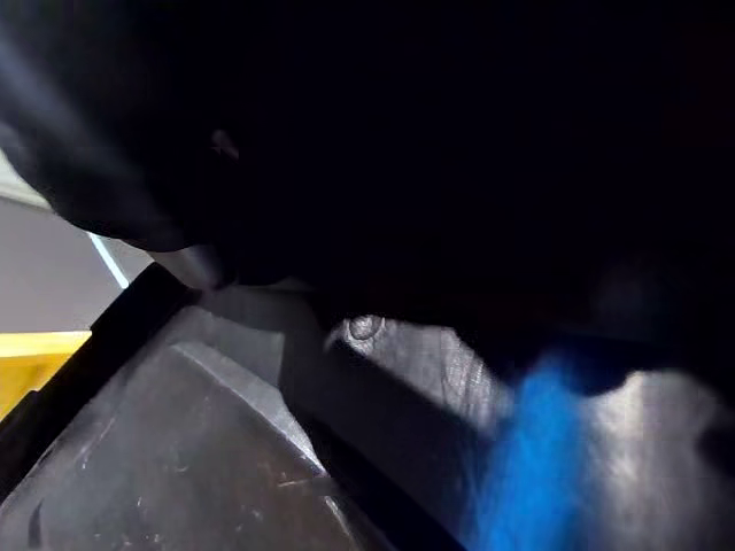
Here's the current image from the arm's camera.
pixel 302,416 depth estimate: 85 mm.
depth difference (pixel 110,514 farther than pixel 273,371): 26 mm.
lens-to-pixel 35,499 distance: 154 mm.
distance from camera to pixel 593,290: 62 mm.
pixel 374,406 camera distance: 75 mm.
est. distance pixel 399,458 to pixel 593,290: 47 mm.
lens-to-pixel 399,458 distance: 68 mm.
